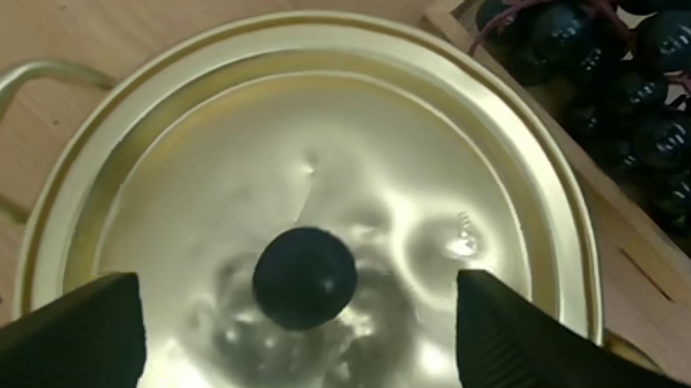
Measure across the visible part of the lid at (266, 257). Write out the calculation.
Physical span ≈ 16.9 cm
Edge pixels: (20, 257), (596, 257)
Span in pixels = 596 - 20 = 576 px
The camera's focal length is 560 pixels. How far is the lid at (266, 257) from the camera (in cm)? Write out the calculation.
Depth = focal length · physical span / span in pixels = 560 · 16.9 / 576 = 16.4 cm
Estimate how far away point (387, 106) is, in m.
0.178
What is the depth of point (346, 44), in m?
0.179
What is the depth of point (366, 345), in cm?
15.7
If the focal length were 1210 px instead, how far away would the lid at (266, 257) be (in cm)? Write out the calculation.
Depth = focal length · physical span / span in pixels = 1210 · 16.9 / 576 = 35.5 cm
